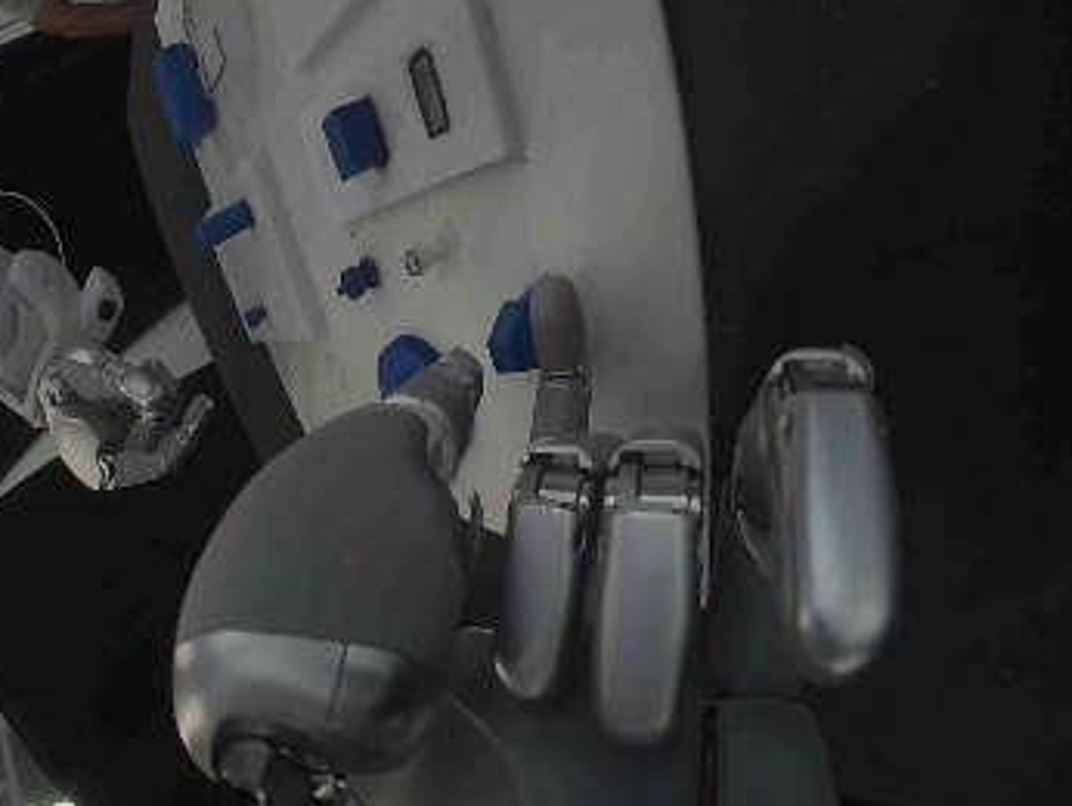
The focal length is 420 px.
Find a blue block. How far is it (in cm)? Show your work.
Position in the image: (357, 144)
Endpoints: (344, 106), (365, 171)
Span in pixels = √((365 - 344)² + (171 - 106)²) = 68 px
Real span ≈ 2.2 cm
Distance from the camera = focal length × real span / span in pixels = 420 × 2.2 / 68 = 13.6 cm
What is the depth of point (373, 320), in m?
0.23
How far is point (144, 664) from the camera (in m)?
0.94
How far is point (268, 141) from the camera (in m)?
0.21
